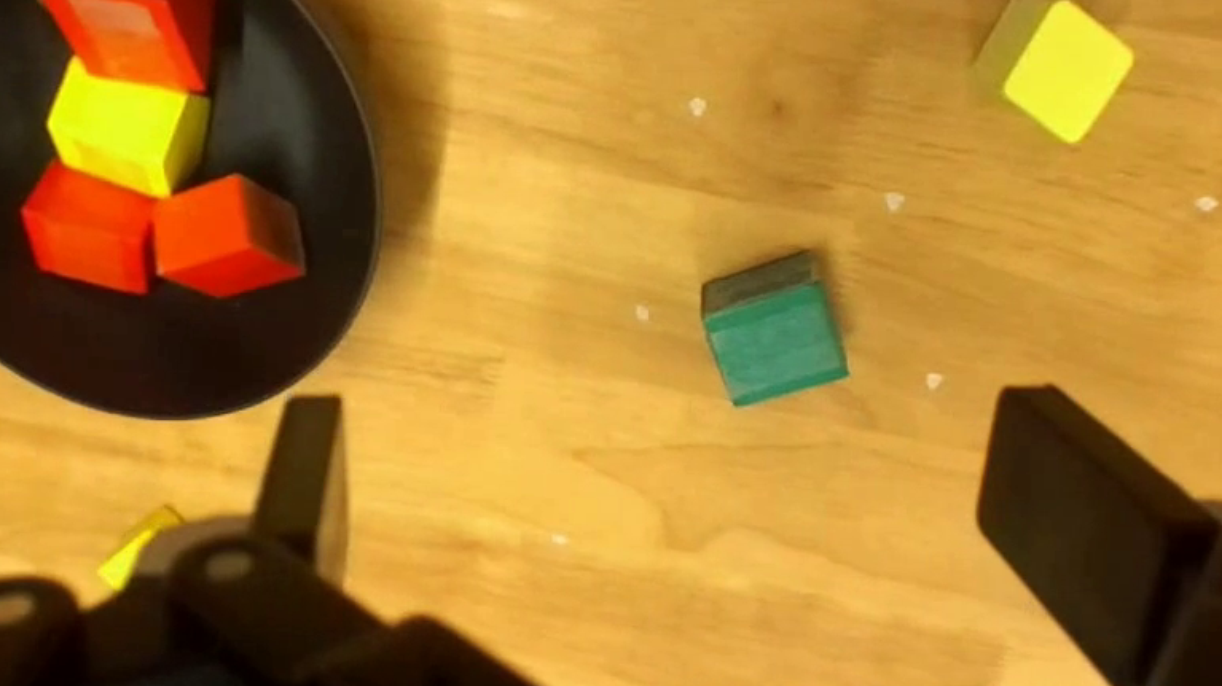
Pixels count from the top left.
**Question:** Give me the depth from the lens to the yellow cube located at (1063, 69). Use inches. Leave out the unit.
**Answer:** 12.8

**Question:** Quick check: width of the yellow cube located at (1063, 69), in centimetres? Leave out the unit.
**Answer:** 4.0

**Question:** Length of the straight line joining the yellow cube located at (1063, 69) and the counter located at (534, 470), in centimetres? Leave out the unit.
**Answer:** 23.0

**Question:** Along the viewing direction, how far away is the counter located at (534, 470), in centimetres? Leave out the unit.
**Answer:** 46.0

